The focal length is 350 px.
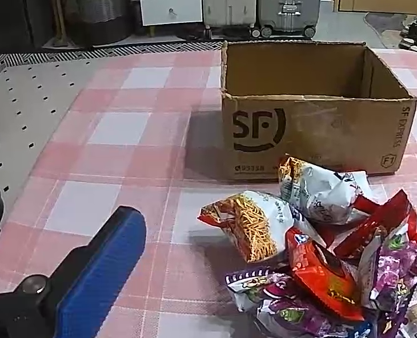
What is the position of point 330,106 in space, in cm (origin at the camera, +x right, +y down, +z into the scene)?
(12.9, -6.6, 35.6)

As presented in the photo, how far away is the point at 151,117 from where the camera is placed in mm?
573

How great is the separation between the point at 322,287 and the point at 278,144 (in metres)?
0.190

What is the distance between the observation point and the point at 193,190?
1.445 ft

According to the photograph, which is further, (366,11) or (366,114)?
(366,11)

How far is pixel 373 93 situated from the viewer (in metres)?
0.470

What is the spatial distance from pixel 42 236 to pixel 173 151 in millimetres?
222

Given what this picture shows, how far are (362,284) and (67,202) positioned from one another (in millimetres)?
360

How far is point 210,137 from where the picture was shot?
52.1 cm

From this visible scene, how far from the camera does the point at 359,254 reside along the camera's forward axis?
12.47 inches

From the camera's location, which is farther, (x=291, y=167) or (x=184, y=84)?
(x=184, y=84)

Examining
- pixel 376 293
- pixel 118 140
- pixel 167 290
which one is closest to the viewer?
pixel 376 293

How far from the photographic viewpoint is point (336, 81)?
1.757ft

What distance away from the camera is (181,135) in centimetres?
53.0

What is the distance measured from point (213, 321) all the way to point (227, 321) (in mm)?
12

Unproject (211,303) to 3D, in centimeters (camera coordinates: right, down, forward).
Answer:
(-0.2, 12.6, 31.7)

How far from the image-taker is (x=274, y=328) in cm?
24.9

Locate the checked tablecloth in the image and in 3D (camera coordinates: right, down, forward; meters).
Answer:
(117, 151), at (-0.136, -0.023, 0.513)
